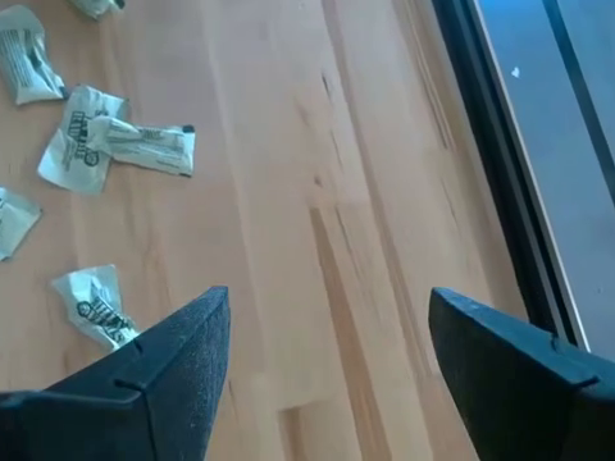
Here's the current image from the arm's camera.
whats closer to the camera the spot at pixel <579, 265> or the spot at pixel <16, 292>
spot at pixel <16, 292>
Can you tell how far the spot at pixel <249, 411> is from the camera? Answer in centimeters. Leave out the unit.
22.5
Tell me how far into the scene the spot at pixel <518, 442> sits, measured from the camera. Answer in centimeters. Leave out the unit.
7.3
Relative to the spot at pixel <223, 323>, how far back does the spot at pixel <297, 424> sit? Answer in centimeters. Leave out the unit.
13.4
What is the distance between the camera and the spot at pixel <96, 161>? Answer in centimeters. Leave out the unit.
22.9
Straight-line distance, the spot at pixel <579, 265> to the spot at pixel <16, 292>? Answer in centimeters. Leave out the unit.
164.6
